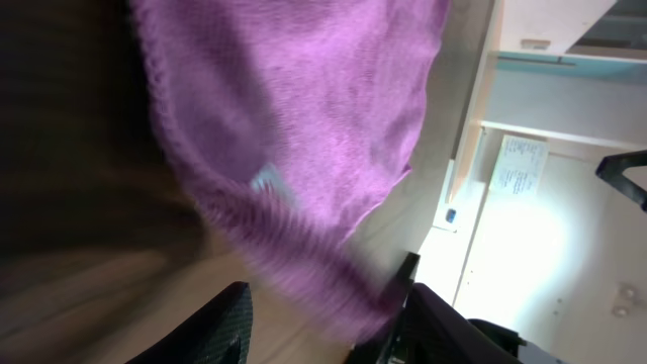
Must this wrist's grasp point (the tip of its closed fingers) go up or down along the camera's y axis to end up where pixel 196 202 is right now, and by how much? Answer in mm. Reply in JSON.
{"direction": "up", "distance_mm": 28}

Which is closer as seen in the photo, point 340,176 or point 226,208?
point 226,208

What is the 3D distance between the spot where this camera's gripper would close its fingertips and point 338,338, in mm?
229

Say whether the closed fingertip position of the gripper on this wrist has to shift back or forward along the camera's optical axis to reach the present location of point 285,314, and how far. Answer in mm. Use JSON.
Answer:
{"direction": "forward", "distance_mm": 84}

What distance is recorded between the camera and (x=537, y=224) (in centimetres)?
287.5

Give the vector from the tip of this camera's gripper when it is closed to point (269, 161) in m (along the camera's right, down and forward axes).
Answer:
(-0.020, -0.042, 0.027)

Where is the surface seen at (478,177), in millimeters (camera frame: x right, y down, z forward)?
(1384, -45, 2984)

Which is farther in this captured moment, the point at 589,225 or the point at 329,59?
the point at 589,225

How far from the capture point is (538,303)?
2.946 metres

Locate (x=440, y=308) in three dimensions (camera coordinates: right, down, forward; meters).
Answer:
(0.026, 0.029, 0.075)

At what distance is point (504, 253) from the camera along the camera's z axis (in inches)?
117.73

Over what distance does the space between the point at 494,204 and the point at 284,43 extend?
3.257m

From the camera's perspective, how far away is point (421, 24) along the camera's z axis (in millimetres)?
243

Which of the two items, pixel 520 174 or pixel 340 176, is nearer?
pixel 340 176

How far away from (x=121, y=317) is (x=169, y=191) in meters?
0.035

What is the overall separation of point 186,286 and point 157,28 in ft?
0.242

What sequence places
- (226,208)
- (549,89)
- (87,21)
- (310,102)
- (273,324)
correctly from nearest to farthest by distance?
(87,21)
(226,208)
(310,102)
(273,324)
(549,89)

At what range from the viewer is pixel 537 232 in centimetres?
288.2

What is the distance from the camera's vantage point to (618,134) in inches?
88.75

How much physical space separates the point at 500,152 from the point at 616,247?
1.209m

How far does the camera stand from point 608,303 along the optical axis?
9.115 feet

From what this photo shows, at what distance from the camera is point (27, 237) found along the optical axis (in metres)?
0.061

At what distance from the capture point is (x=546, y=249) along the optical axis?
113.17 inches

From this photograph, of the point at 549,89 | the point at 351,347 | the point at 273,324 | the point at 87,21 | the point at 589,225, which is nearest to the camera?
the point at 87,21

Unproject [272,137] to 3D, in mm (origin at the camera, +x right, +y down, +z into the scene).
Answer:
(-20, -17, 120)

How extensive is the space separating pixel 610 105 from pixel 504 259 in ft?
4.869

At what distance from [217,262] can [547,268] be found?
349.7 centimetres
